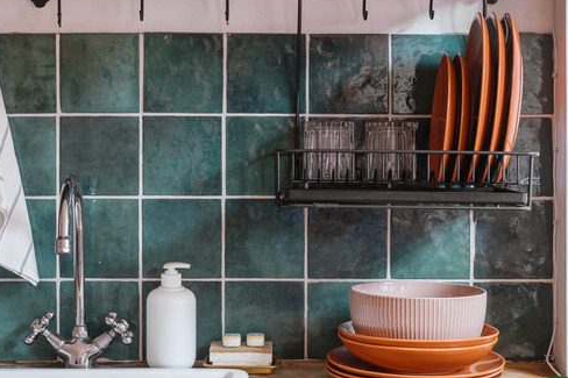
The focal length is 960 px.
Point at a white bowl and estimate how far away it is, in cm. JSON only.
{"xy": [418, 309], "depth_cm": 138.5}
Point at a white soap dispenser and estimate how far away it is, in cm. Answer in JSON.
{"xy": [170, 321], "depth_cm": 151.3}
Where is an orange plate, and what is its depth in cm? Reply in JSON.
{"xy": [381, 372], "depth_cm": 140.2}
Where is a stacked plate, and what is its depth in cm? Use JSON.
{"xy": [414, 363], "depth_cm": 138.4}
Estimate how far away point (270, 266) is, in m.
1.60
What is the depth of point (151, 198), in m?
1.60
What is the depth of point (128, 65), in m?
1.60
